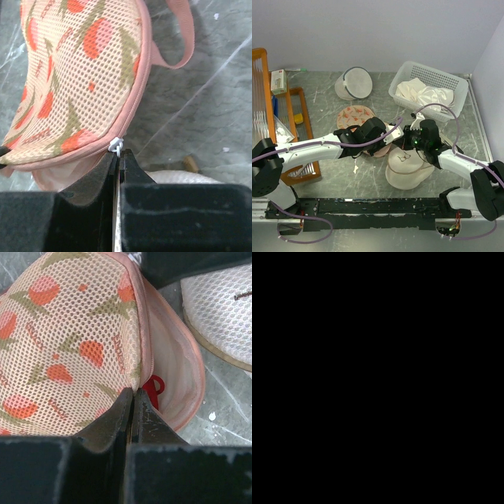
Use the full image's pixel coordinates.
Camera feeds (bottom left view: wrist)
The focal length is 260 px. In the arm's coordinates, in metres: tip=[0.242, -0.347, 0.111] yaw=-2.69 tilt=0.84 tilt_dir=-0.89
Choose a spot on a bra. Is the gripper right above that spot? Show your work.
Bra: pixel (153, 386)
Where the gripper would land: (166, 373)
Offset right in the picture ≈ 0.005 m, after correcting for the viewing angle (in raw pixels, the point is left of the landing spot)
Offset up in the picture ≈ 0.001 m
Picture right, in the arm's axes = (cos(yaw), sin(yaw)) = (cos(-2.69), sin(-2.69)) = (-0.900, -0.436)
Picture up, in the arm's axes = (-sin(yaw), cos(yaw)) = (0.436, -0.900)
Move = offset right · picture right + offset up · picture up = 0.005 · (-0.900, -0.436) + 0.001 · (0.436, -0.900) = (-0.004, -0.003) m
Goal = tip + move = (0.242, -0.347) + (-0.004, -0.003) = (0.238, -0.350) m
Distance to move = √((-0.004)² + (-0.003)²) = 0.005 m
Lined up (within 0.02 m)? 0.005 < 0.02, so yes
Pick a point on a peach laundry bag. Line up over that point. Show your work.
Peach laundry bag: pixel (27, 344)
Where the gripper would land: (166, 373)
Offset right in the picture ≈ -0.089 m
Offset up in the picture ≈ 0.028 m
Picture right, in the arm's axes = (cos(yaw), sin(yaw)) = (cos(-2.69), sin(-2.69)) = (-0.900, -0.436)
Picture up, in the arm's axes = (-sin(yaw), cos(yaw)) = (0.436, -0.900)
Move = offset right · picture right + offset up · picture up = -0.089 · (-0.900, -0.436) + 0.028 · (0.436, -0.900) = (0.092, 0.014) m
Goal = tip + move = (0.242, -0.347) + (0.092, 0.014) = (0.334, -0.333) m
Distance to move = √(0.092² + 0.014²) = 0.093 m
Lined up already (within 0.02 m)? 0.093 ≥ 0.02, so no
